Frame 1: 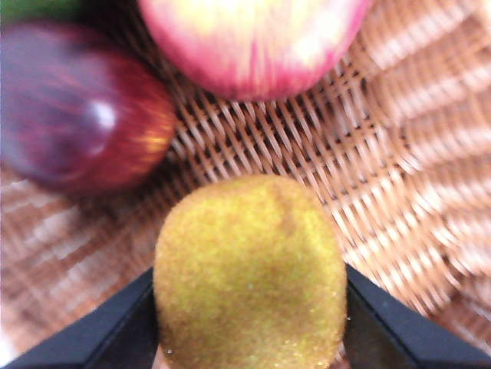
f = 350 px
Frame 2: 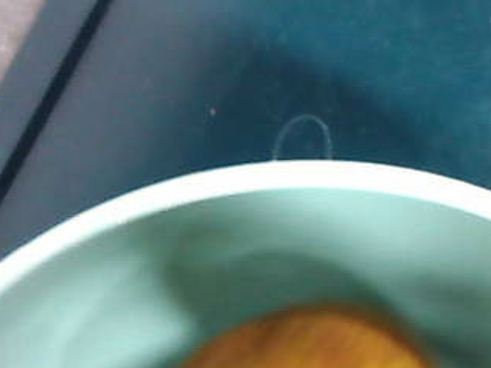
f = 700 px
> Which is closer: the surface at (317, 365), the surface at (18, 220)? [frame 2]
surface at (317, 365)
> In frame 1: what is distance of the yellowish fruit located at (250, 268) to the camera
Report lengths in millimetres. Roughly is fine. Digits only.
84
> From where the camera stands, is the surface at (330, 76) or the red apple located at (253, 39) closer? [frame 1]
red apple located at (253, 39)
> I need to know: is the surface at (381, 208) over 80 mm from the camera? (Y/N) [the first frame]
Y
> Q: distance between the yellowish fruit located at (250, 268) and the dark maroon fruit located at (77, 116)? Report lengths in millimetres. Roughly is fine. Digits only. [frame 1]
69
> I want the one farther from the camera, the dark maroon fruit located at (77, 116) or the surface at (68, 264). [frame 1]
surface at (68, 264)
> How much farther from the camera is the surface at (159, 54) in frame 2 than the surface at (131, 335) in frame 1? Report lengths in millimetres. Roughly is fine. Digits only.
74
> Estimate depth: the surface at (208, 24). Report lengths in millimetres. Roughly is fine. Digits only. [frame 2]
163
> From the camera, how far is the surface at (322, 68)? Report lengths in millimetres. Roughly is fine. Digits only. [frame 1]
97
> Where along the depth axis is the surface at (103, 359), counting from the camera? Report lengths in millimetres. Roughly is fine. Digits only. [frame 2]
127
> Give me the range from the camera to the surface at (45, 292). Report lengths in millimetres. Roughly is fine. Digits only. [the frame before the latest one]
135
